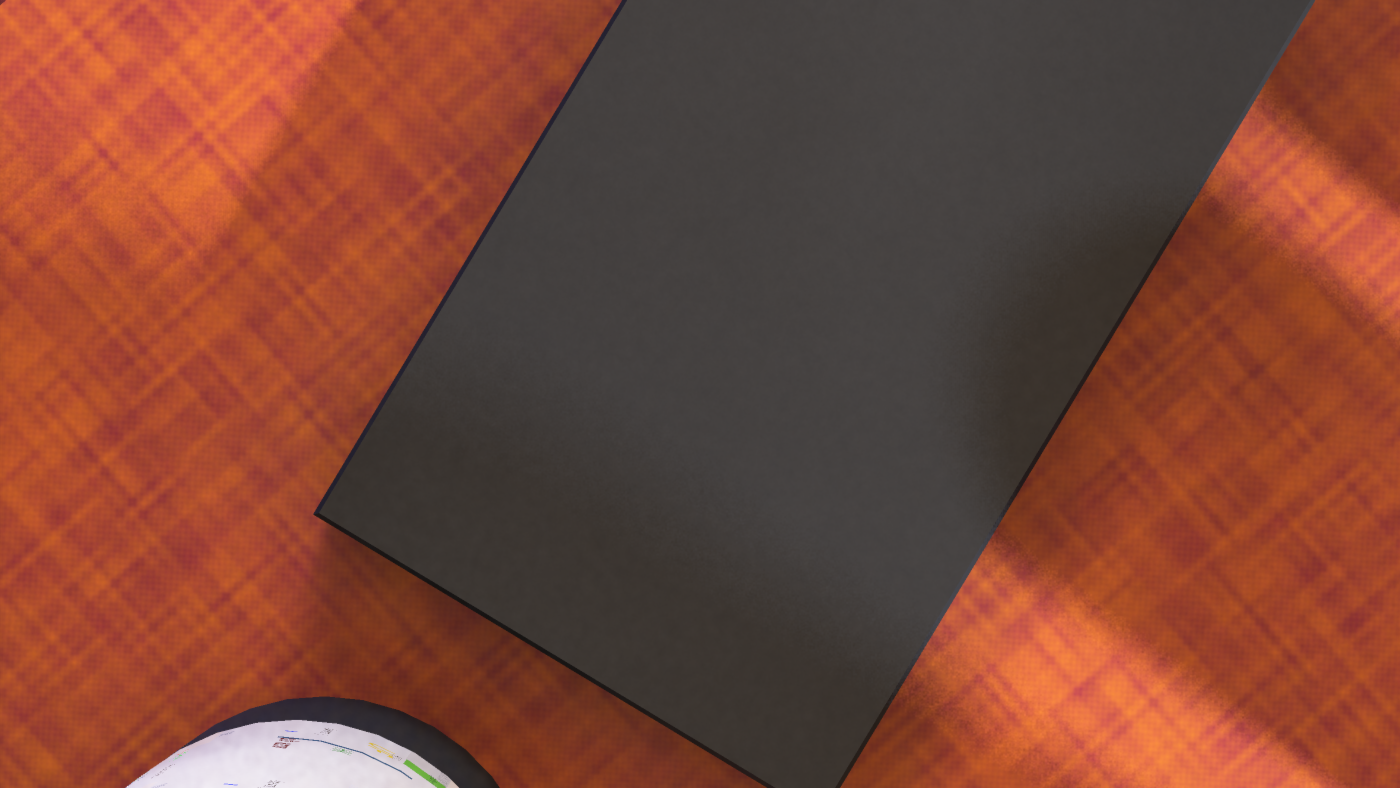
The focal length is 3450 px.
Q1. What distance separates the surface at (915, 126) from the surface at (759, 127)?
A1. 2.6cm.

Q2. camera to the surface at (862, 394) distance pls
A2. 57.1cm.

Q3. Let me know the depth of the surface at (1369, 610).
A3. 59.7cm.

